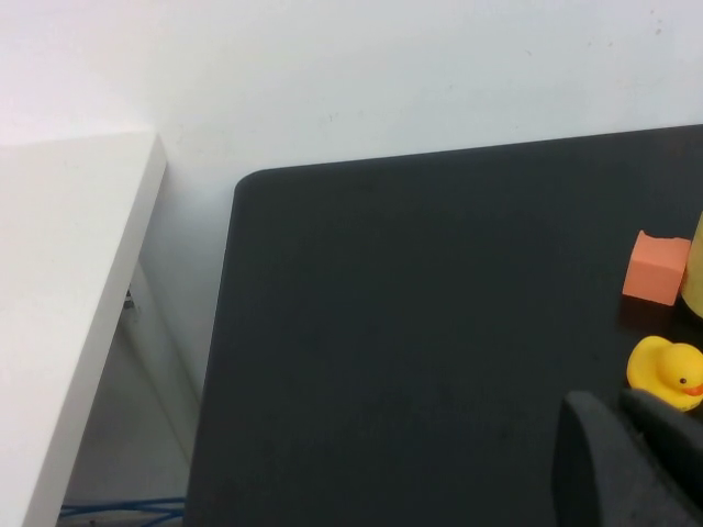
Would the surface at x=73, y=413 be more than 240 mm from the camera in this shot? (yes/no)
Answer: Yes
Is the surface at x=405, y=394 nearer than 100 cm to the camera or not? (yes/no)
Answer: Yes
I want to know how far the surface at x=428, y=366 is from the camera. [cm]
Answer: Around 51.0 cm
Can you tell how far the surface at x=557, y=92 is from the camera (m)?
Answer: Around 0.720 m
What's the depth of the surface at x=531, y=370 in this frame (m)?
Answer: Around 0.497 m
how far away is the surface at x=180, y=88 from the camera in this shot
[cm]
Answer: Around 70.8 cm
